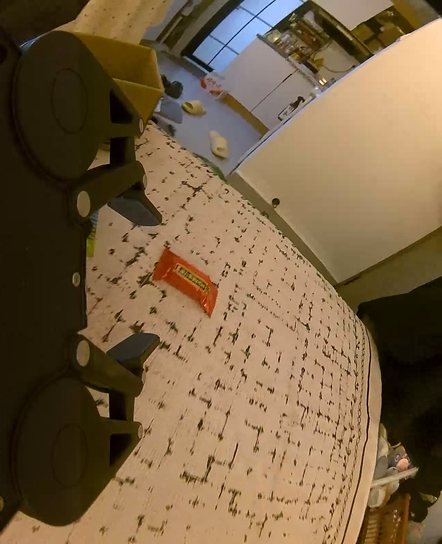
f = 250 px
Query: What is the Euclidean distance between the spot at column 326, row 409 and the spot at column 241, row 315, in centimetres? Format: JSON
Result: {"value_cm": 15.9}
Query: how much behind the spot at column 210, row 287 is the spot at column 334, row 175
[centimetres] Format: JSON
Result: {"value_cm": 82.1}
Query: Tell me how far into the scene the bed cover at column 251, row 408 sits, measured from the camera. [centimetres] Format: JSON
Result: {"value_cm": 20.2}
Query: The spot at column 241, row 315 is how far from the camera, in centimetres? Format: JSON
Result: {"value_cm": 24.8}
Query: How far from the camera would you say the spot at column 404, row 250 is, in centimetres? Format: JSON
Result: {"value_cm": 111.6}
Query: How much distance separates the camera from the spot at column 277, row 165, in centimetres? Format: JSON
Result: {"value_cm": 112.6}
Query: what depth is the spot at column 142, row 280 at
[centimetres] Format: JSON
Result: {"value_cm": 20.2}
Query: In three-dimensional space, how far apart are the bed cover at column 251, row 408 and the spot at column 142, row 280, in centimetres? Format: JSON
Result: {"value_cm": 14.4}
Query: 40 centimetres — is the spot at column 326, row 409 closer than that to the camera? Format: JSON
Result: {"value": true}
